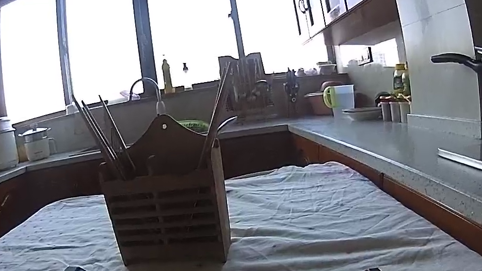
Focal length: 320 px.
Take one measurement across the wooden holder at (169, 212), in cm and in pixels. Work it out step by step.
Real size ~ 18.8 cm
Opposite edges: (154, 120), (171, 261)
Apparent size = sqrt((171 - 154)**2 + (261 - 120)**2) = 142 px
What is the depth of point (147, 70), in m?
2.110
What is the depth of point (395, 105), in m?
1.032
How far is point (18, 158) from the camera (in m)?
1.629
